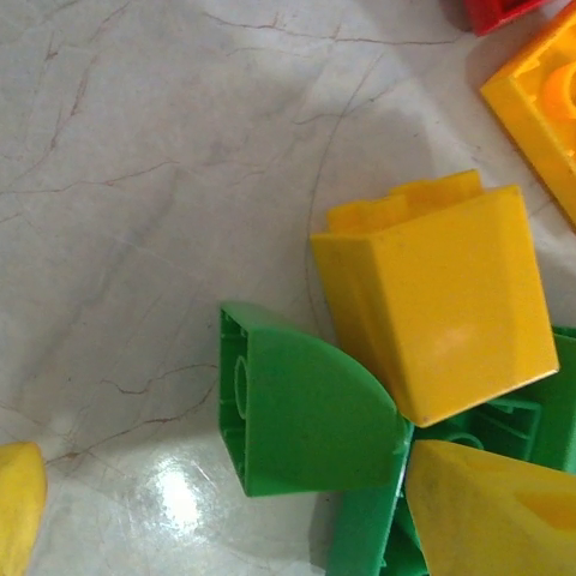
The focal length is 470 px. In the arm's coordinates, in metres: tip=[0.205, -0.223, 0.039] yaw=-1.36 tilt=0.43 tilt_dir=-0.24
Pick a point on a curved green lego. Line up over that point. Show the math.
Curved green lego: pixel (306, 414)
Going straight down, the gripper lands at: (225, 467)
Gap right in the picture ≈ 0.013 m
Gap up in the picture ≈ 0.013 m
Picture right, in the arm's axes = (cos(yaw), sin(yaw)) = (cos(-1.36), sin(-1.36)) = (0.209, -0.978)
Picture up, in the arm's axes = (-sin(yaw), cos(yaw)) = (0.978, 0.209)
Move = gap right × picture right + gap up × picture up = 0.013 × (0.209, -0.978) + 0.013 × (0.978, 0.209) = (0.015, -0.010) m
Target = tip + move = (0.205, -0.223) + (0.015, -0.010) = (0.220, -0.233) m
Distance to move = √(0.015² + (-0.010)²) = 0.018 m
Lined up before moving (within 0.02 m)? 0.018 < 0.02, so yes
